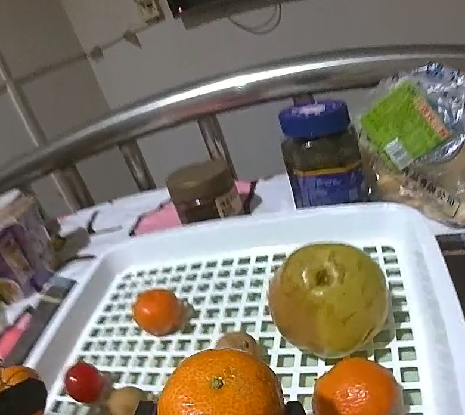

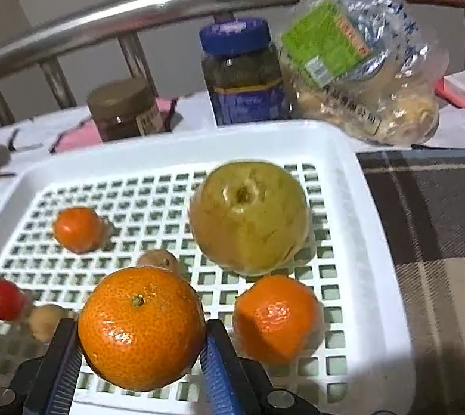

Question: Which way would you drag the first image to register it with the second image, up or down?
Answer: Up

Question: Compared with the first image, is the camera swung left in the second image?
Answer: No

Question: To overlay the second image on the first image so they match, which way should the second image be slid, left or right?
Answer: Right

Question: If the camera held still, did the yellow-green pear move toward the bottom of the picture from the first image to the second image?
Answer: No

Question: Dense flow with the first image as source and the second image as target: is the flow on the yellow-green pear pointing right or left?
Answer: Left

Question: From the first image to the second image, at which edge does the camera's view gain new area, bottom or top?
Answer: Bottom

